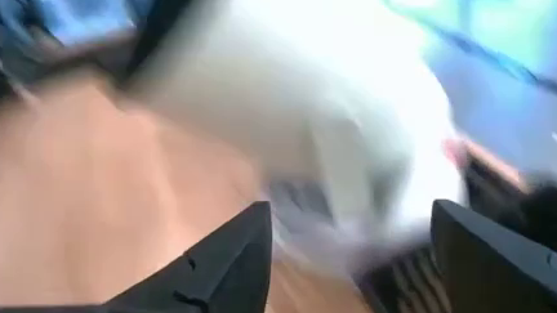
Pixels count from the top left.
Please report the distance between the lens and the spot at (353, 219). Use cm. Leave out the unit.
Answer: 19.8
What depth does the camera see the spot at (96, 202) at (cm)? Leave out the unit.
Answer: 35.3
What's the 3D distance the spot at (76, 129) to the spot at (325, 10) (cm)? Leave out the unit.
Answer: 38.3
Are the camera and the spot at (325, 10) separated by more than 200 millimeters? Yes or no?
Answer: no
